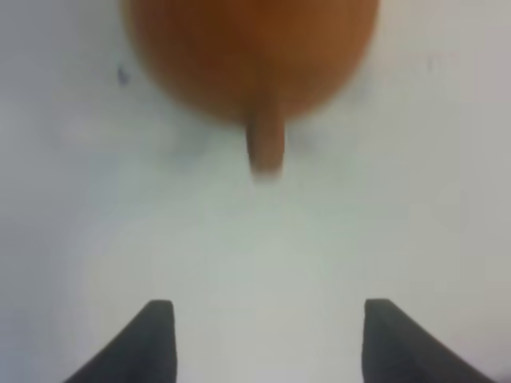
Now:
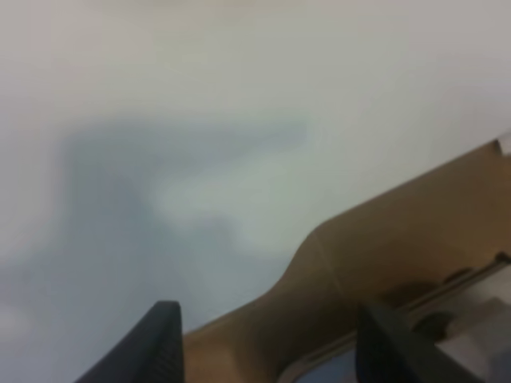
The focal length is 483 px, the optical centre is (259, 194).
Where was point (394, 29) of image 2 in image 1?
[429, 205]
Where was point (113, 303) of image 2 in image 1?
out of view
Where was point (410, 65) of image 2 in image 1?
[438, 249]
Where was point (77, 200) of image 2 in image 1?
[32, 370]
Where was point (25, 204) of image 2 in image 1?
out of view
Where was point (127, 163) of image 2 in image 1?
[89, 335]
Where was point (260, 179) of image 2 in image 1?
[239, 364]
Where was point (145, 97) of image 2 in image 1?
[114, 264]
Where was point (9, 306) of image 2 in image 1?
out of view
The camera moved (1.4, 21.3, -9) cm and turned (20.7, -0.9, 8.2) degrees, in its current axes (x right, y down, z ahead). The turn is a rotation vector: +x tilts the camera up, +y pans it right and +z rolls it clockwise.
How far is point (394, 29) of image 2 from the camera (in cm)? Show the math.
In image 1: (429, 205)
Lens distortion: small
Without the rotation = (429, 205) rotated by (-20.7, 0.9, -8.2) degrees = (463, 361)
Parallax in y = 361 - 29 = 332 px
Pixels from centre = 361 - 194 = 167 px
Depth = (focal length * move down - pixels from centre * move ahead) / parallax = (483 * 21.3 - 167 * (-9)) / 332 = (10287.9 - (-1503)) / 332 = 11790.9 / 332 = 35.5 cm
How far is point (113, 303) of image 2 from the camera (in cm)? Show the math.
In image 1: out of view, so can't triangulate
Depth by eye: about 31.5 cm
